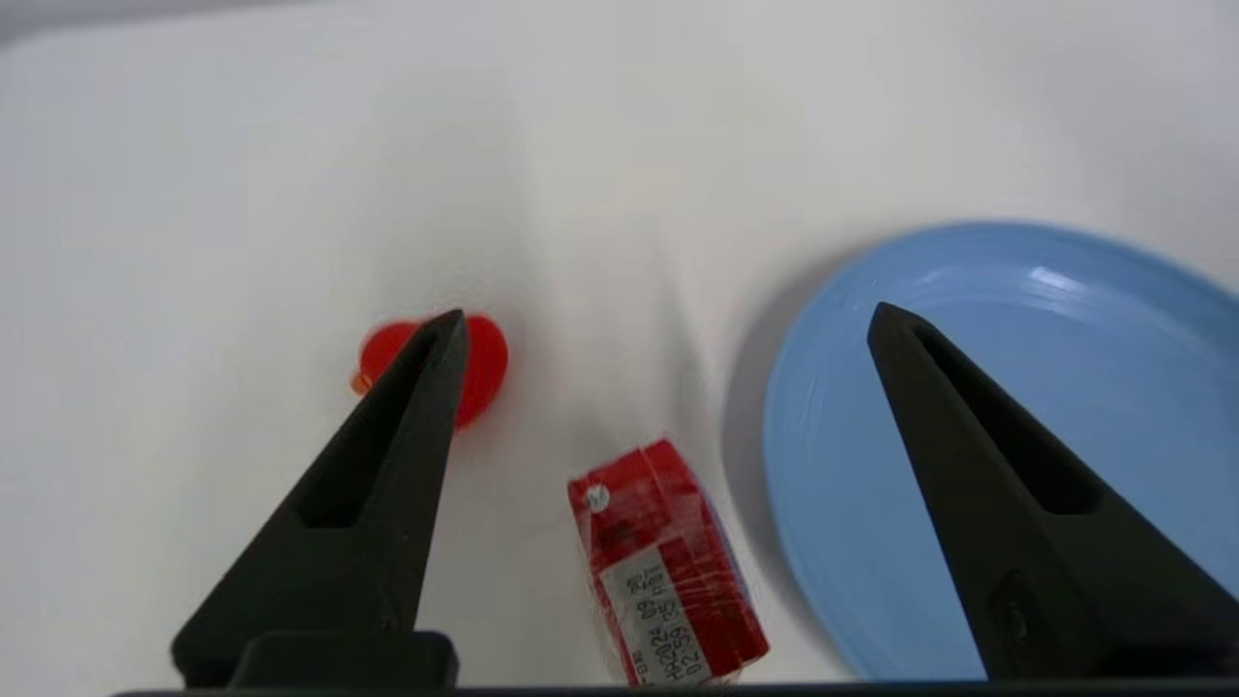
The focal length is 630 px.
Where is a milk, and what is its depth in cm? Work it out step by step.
Position in the image: (668, 567)
Edge pixels: (596, 597), (727, 544)
Apparent size = sqrt((727 - 596)^2 + (597 - 544)^2) = 141 px
Physical size ≈ 2.9 cm
Depth = focal length * physical size / apparent size = 630 * 2.9 / 141 = 13.0 cm
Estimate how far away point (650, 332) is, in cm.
25.9
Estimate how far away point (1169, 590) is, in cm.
6.7
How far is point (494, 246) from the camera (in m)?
0.283
